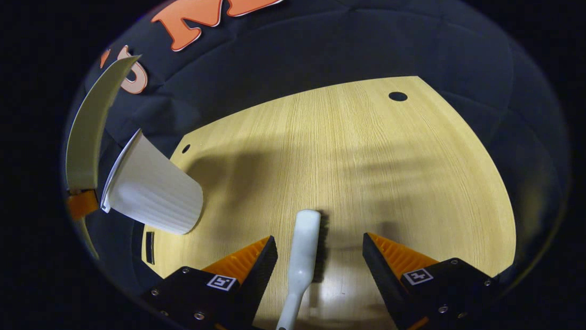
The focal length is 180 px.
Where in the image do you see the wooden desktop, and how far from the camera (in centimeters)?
(386, 157), 26.1 centimeters

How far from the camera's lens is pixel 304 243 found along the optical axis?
19.1cm

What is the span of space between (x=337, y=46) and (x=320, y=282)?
555 millimetres

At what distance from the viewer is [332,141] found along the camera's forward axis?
32.5 cm

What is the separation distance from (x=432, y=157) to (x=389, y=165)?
0.267ft

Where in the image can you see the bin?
(151,189)

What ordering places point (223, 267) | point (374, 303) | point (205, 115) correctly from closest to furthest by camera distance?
point (223, 267), point (374, 303), point (205, 115)

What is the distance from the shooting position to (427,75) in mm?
349

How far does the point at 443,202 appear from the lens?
177mm

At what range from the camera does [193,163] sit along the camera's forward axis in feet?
1.557

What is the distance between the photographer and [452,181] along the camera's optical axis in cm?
18.6

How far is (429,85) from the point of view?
37.8 cm

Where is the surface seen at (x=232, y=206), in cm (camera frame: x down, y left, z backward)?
(8.8, 11.7, -31.4)

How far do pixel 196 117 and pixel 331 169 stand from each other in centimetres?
55.3

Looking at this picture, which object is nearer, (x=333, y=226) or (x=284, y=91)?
(x=333, y=226)

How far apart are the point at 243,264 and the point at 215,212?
10.15 inches

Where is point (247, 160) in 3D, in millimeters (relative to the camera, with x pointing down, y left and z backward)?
(-13, 99, -379)

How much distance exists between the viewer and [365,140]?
29.9 cm

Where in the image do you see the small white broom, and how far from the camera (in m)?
(303, 258), 0.178 m

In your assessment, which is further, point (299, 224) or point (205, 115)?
point (205, 115)
